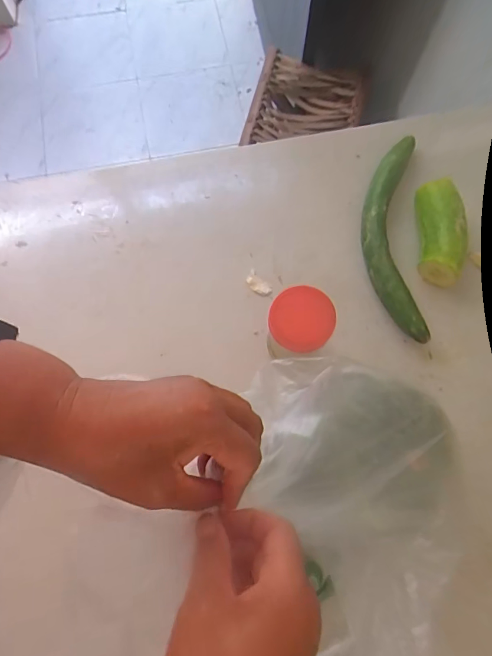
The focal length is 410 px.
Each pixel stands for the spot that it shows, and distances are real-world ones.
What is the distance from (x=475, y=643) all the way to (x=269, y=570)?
34.1cm

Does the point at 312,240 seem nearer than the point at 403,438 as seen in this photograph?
No

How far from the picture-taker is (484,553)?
42.7cm

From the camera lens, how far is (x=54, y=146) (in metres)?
1.280

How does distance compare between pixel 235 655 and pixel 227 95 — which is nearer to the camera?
pixel 235 655

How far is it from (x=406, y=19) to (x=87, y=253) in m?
0.936

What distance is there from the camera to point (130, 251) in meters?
0.528

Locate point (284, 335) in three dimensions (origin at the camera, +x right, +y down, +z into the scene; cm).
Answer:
(3.6, 0.7, 38.0)

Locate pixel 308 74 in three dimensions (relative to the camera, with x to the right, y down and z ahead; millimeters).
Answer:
(146, -590, 948)

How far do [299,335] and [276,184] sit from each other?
27.7cm

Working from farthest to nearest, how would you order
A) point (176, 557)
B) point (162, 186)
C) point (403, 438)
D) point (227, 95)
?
point (227, 95)
point (162, 186)
point (403, 438)
point (176, 557)

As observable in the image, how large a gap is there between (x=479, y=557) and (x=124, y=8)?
5.570 feet

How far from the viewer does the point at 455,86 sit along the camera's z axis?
90.3 cm

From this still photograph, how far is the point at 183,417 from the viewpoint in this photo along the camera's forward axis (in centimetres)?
21.0

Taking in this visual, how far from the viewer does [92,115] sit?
4.006 ft

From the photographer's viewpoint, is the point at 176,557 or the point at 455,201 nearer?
the point at 176,557

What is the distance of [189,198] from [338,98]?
608mm

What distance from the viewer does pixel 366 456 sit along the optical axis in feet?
1.064

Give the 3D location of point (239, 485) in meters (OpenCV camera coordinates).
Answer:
(-0.004, 0.095, 0.246)

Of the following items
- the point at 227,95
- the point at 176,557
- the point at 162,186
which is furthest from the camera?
the point at 227,95

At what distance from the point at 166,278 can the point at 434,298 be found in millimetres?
341

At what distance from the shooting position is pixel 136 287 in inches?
20.27

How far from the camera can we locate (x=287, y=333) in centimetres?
37.9
